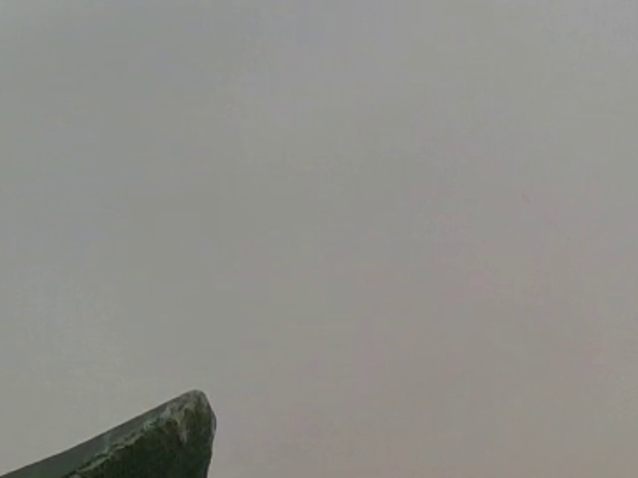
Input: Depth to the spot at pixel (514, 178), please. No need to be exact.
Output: 0.47 meters.
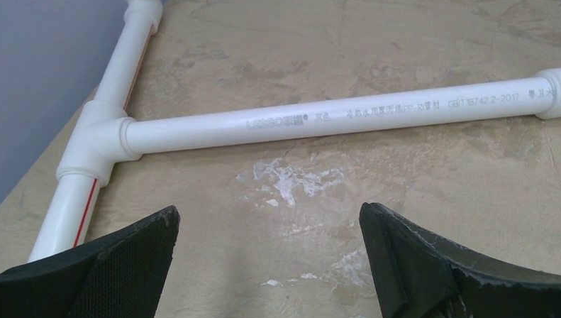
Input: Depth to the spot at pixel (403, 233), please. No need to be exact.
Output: 0.10 meters.
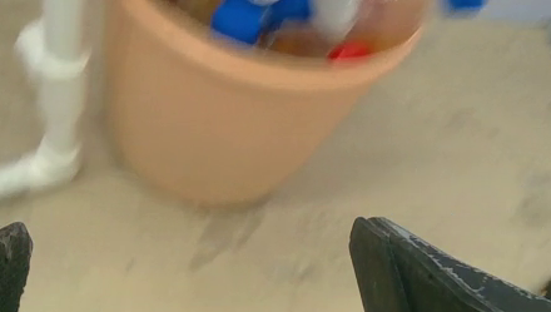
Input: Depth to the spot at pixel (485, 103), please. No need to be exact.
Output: 0.71 meters.
